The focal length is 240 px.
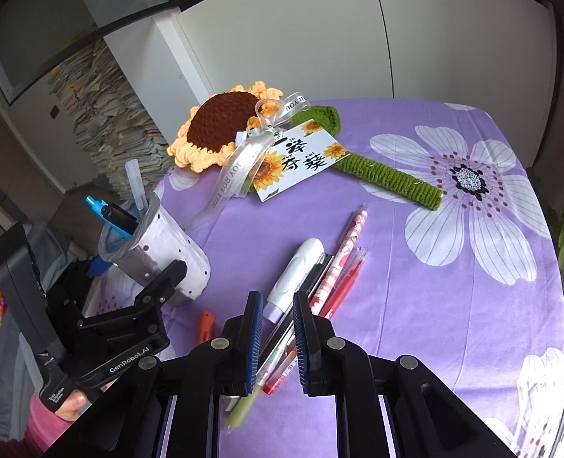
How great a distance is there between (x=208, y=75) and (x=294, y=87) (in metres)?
0.27

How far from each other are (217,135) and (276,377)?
1.008ft

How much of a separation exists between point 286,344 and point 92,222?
211.4 cm

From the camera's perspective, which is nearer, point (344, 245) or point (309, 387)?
point (309, 387)

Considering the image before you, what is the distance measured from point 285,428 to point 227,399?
5.1 cm

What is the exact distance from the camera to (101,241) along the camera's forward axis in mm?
170

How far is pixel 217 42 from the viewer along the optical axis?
0.50 metres

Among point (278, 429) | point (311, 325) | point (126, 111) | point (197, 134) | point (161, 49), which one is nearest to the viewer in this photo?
point (311, 325)

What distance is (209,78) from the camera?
60.6 cm

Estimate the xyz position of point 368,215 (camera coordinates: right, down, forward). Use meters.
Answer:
(0.085, -0.013, 0.226)

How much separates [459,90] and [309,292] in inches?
25.63

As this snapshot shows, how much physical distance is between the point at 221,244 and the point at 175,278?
0.09m

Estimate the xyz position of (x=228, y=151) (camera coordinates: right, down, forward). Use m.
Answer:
(-0.075, -0.108, 0.315)

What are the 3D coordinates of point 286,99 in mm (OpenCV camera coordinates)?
(7, -183, 304)

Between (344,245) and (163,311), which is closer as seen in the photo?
(344,245)

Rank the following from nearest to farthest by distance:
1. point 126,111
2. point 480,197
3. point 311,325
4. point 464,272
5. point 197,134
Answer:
point 311,325 < point 464,272 < point 480,197 < point 197,134 < point 126,111

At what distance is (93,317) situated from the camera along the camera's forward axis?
12.1 centimetres

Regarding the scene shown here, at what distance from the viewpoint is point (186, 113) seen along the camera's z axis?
0.66m

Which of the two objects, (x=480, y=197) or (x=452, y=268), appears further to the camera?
(x=480, y=197)

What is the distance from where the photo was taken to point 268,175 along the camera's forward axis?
0.26 m

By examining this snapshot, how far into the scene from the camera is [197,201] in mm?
322

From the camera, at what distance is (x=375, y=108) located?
34.2 cm

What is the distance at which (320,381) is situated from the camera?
61 millimetres
